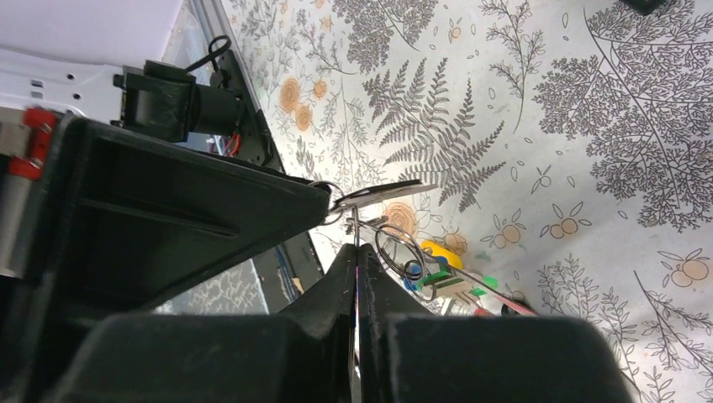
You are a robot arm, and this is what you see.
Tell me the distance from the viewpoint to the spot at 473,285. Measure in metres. 0.268 m
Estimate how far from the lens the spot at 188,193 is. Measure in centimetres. 12.7 cm
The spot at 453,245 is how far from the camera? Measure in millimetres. 281 mm
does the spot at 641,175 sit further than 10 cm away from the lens Yes
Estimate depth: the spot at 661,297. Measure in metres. 0.194 m
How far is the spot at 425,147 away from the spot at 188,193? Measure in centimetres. 20.9 cm
